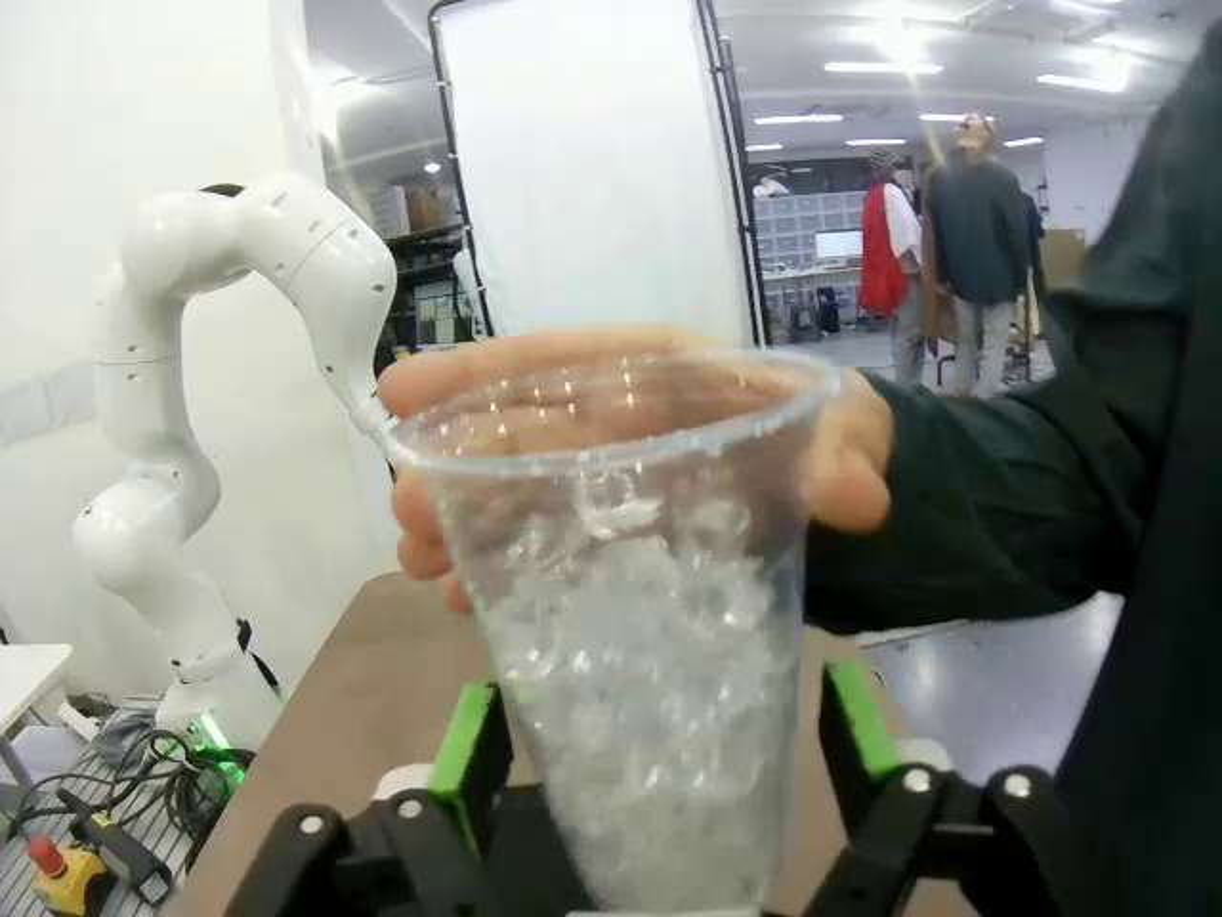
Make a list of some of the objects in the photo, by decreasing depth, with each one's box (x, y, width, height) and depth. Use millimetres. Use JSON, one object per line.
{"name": "white table", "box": [762, 266, 99, 19], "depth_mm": 6254}
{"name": "computer monitor", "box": [815, 231, 48, 29], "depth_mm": 6131}
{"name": "cardboard box", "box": [407, 189, 36, 44], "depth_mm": 5780}
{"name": "white backdrop screen", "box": [437, 0, 315, 344], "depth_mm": 2017}

